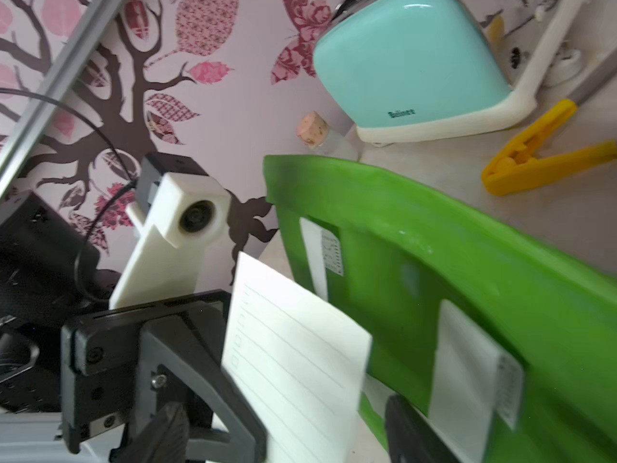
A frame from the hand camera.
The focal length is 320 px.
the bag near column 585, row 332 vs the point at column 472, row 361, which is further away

The point at column 472, row 361.

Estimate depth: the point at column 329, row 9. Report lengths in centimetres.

Around 64 cm.

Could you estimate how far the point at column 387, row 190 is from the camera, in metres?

Around 0.14 m.

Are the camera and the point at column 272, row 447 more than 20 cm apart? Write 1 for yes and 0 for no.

0

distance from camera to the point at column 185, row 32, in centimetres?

Around 55 cm.

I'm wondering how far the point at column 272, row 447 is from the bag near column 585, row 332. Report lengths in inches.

Around 4 in.

